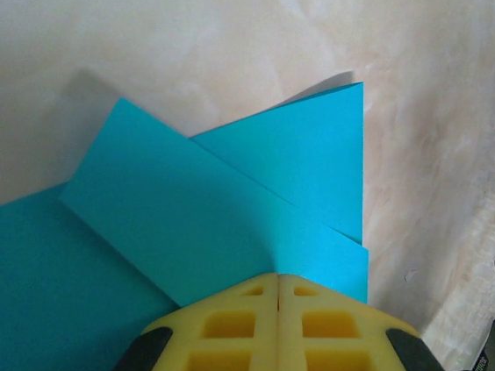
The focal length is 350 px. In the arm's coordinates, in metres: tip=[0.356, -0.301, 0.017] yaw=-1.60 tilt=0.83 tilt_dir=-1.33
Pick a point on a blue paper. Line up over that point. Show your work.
Blue paper: at (202, 229)
Spot straight below the gripper: (271, 288)
Offset right in the image ~ -0.023 m
Offset up in the image ~ 0.025 m
Image right, in the arm's axes = (cos(yaw), sin(yaw)) = (cos(-1.60), sin(-1.60)) = (-0.029, -1.000)
Image up, in the arm's axes = (-sin(yaw), cos(yaw)) = (1.000, -0.029)
Move = offset right * image right + offset up * image up = -0.023 * (-0.029, -1.000) + 0.025 * (1.000, -0.029) = (0.026, 0.022) m
Target = tip + move = (0.356, -0.301) + (0.026, 0.022) = (0.382, -0.279) m
Distance to move = sqrt(0.026**2 + 0.022**2) = 0.034 m
Lined up before the move (within 0.02 m)? 0.034 >= 0.02, so no
